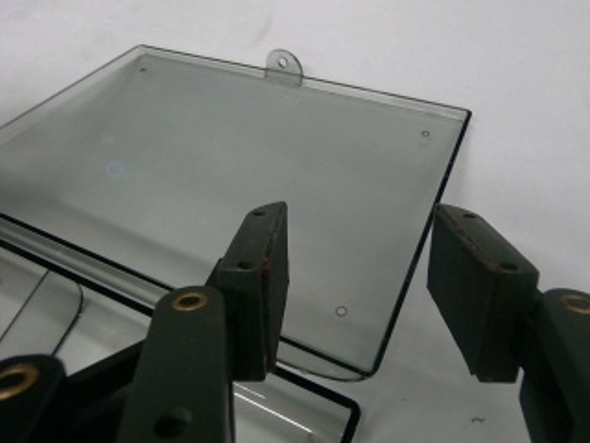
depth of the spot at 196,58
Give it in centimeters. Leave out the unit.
22.2
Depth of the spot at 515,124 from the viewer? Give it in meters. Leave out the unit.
0.162
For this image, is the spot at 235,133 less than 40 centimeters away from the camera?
Yep
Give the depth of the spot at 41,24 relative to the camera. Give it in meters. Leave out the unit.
0.266
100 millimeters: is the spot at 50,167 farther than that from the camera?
Yep
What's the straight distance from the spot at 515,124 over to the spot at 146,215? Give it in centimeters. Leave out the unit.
16.5
